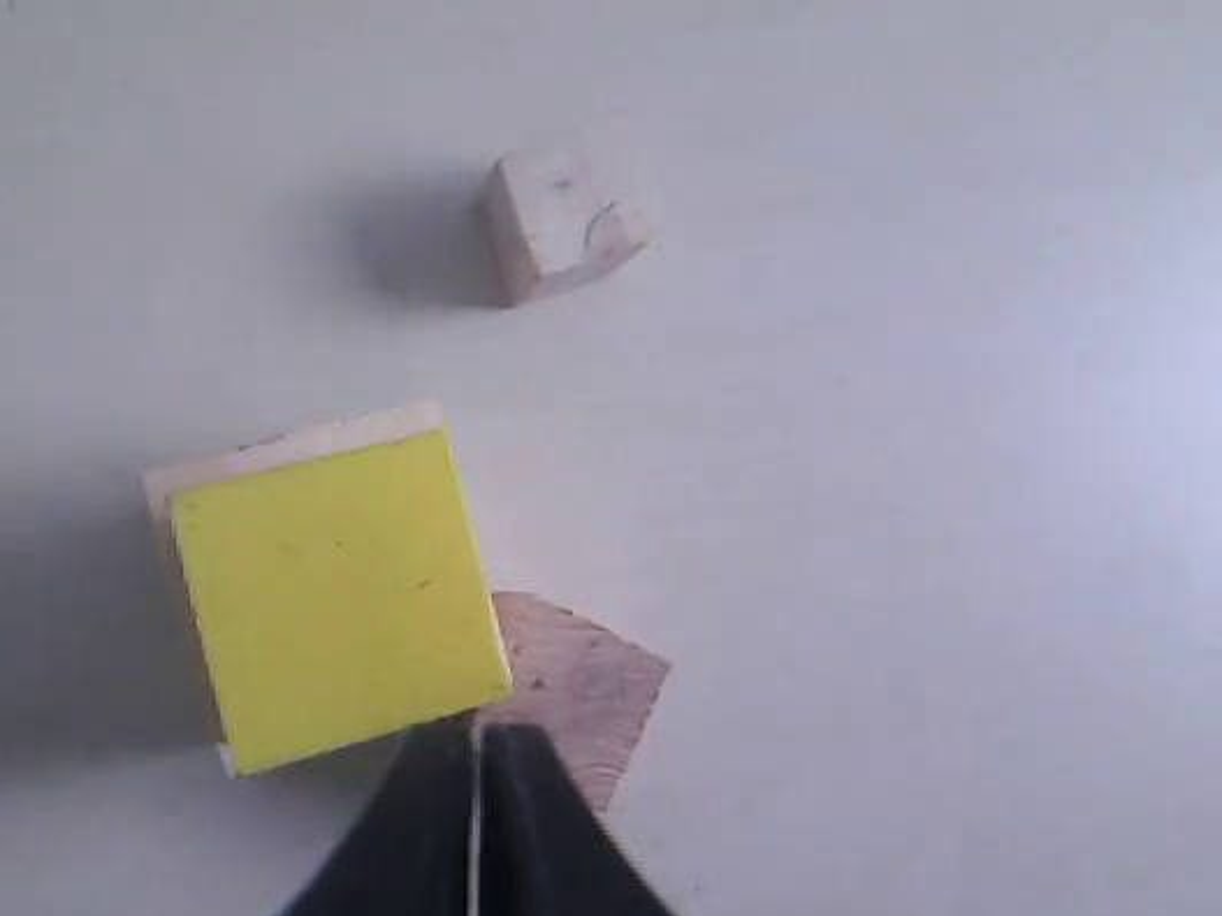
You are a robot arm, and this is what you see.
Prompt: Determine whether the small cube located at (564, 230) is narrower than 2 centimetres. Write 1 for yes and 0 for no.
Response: 0

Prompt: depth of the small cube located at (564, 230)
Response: 36.6 centimetres.

